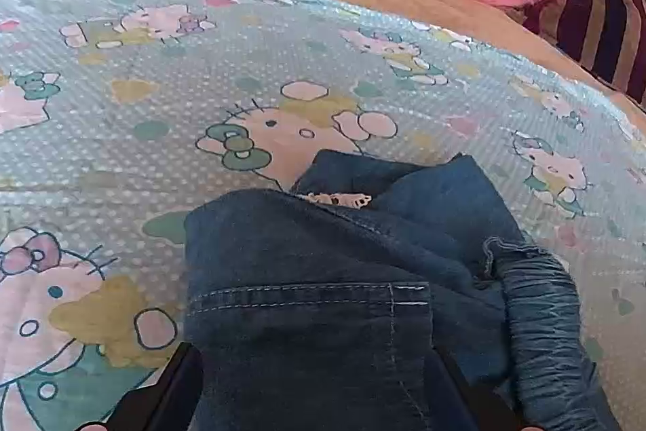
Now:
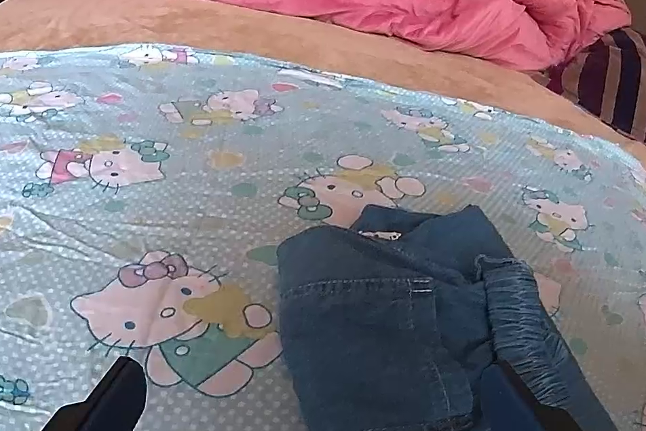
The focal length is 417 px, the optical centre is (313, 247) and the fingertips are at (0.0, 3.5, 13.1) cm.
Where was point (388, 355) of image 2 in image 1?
[360, 426]
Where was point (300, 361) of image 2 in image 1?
[216, 430]
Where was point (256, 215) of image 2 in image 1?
[164, 166]
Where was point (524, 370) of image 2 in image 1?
[560, 428]
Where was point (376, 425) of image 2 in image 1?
out of view
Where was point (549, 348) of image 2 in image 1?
[588, 387]
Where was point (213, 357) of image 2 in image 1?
[90, 401]
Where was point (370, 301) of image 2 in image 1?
[328, 322]
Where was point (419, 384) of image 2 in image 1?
out of view
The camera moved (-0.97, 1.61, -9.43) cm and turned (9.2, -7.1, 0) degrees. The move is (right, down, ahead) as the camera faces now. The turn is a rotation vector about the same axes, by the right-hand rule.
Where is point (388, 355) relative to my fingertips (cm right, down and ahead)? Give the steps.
In image 1: (360, 426)
Lens distortion: significant, but it mostly cancels in the depth
With the camera's turn undone = (360, 426) rotated by (-9.2, 7.1, 0) degrees = (420, 518)
Shift in y = 518 - 355 = 163 px
Pixels from centre = 518 - 247 = 271 px
Depth = (focal length · move down - pixels from centre · move ahead) / shift = (417 · 1.61 - 271 · (-9.43)) / 163 = (671.37 - (-2555.53)) / 163 = 3226.9 / 163 = 19.8 cm
Right of the camera ≈ 3.7 cm
Down from the camera ≈ 5.3 cm
Offset = (right, down, depth) - fingertips = (3.7, 5.3, 19.8) - (0.0, 3.5, 13.1) = (3.7, 1.8, 6.7) cm
Would the fingertips close on that exact spot? no
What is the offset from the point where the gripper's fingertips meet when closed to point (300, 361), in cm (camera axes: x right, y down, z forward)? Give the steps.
In image 1: (216, 430)
Lens distortion: significant, but it mostly cancels in the depth
With the camera's turn undone = (216, 430) rotated by (-9.2, 7.1, 0) degrees = (263, 511)
Shift in y = 511 - 361 = 150 px
Pixels from centre = 511 - 247 = 264 px
Depth = (focal length · move down - pixels from centre · move ahead) / shift = (417 · 1.61 - 264 · (-9.43)) / 150 = (671.37 - (-2489.52)) / 150 = 3160.89 / 150 = 21.1 cm
Right of the camera = (x - centre x) · depth / focal length = (300 - 313) · 21.1 / 417 = -0.7 cm
Down from the camera = (y - centre y) · depth / focal length = (361 - 247) · 21.1 / 417 = 5.8 cm
Offset = (right, down, depth) - fingertips = (-0.7, 5.8, 21.1) - (0.0, 3.5, 13.1) = (-0.7, 2.3, 8.0) cm
Would the fingertips close on that exact spot? no
